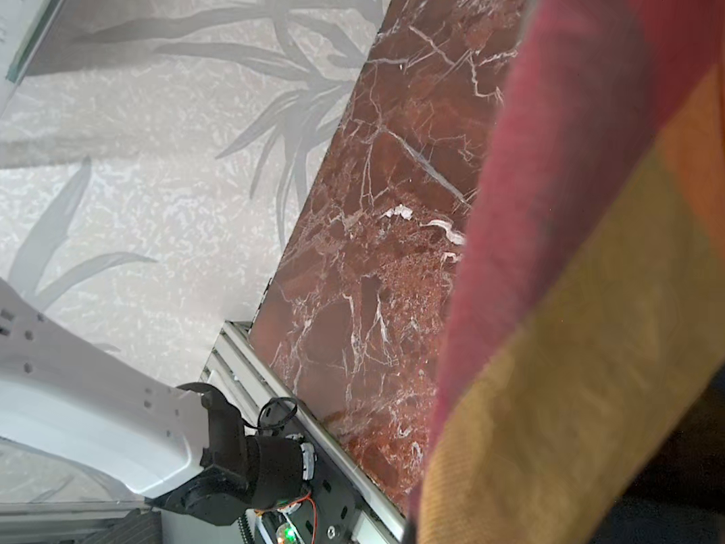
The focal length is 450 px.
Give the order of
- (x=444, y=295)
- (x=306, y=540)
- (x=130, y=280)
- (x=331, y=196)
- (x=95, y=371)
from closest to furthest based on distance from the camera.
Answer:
(x=95, y=371), (x=444, y=295), (x=306, y=540), (x=331, y=196), (x=130, y=280)

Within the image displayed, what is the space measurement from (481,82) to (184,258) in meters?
0.485

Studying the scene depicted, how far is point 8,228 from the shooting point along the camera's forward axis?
612 mm

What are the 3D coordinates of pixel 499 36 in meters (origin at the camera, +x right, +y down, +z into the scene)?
(0.151, -0.241, 0.474)

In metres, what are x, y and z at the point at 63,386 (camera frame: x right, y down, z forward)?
(-0.173, 0.062, 0.305)

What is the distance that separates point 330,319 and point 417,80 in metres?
0.301

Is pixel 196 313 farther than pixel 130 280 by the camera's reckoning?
Yes

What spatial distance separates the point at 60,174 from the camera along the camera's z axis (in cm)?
62.1

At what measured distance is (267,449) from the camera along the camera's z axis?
1.539ft

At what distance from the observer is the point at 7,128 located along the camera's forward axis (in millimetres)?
585

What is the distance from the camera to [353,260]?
1.840 feet

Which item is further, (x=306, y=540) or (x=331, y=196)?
(x=331, y=196)

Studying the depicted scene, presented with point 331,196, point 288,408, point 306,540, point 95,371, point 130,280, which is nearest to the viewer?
point 95,371

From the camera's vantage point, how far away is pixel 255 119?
2.346 feet

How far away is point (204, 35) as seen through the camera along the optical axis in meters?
0.653

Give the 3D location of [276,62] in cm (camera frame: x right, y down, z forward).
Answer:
(-12.4, -29.6, 70.8)

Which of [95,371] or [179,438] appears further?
[179,438]

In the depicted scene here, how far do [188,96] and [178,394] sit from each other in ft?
1.389

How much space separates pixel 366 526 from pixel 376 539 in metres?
0.017

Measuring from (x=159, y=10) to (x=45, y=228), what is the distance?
29.1cm

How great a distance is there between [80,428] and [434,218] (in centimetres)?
32.5

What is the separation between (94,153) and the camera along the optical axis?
631 millimetres

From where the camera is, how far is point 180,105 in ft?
2.176
